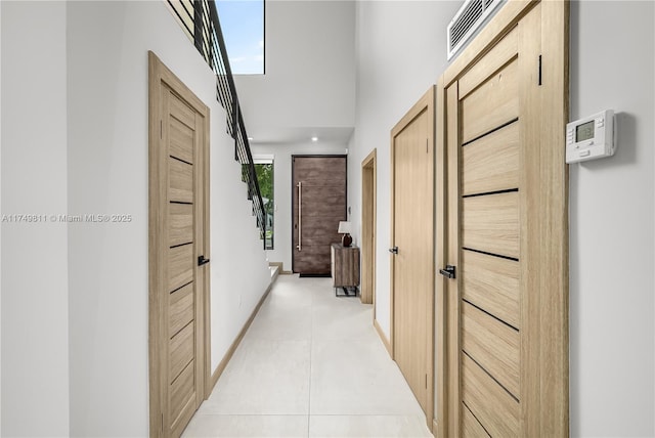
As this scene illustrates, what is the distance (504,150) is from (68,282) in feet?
5.03

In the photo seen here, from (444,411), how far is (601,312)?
1.28 meters

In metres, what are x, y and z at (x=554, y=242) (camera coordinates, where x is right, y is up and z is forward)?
(0.63, -0.06, 0.98)

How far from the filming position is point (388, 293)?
3291mm

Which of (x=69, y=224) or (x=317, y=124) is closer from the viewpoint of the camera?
(x=69, y=224)

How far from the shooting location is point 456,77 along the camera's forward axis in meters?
1.66

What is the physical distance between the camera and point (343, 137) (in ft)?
20.7

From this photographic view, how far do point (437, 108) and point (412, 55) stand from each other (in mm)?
671

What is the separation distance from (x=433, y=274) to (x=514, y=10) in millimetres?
1315

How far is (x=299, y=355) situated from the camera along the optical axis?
307cm

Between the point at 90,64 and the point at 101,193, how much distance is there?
0.44 meters

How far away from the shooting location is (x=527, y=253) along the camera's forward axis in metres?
1.10

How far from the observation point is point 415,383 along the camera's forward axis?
2.36 m

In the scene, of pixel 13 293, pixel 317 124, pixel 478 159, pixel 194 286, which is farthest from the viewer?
pixel 317 124

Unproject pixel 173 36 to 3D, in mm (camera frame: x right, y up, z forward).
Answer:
(-822, 975, 1878)

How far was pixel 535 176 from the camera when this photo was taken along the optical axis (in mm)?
1056

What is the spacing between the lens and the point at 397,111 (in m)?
2.86

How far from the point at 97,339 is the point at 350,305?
3787 millimetres

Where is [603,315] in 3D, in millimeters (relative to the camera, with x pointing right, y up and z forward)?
(657, -230, 838)

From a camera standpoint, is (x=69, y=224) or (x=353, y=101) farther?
(x=353, y=101)

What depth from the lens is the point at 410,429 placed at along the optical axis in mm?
2033

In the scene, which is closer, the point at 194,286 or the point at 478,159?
the point at 478,159

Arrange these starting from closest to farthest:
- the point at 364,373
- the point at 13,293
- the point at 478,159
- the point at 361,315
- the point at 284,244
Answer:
the point at 13,293, the point at 478,159, the point at 364,373, the point at 361,315, the point at 284,244
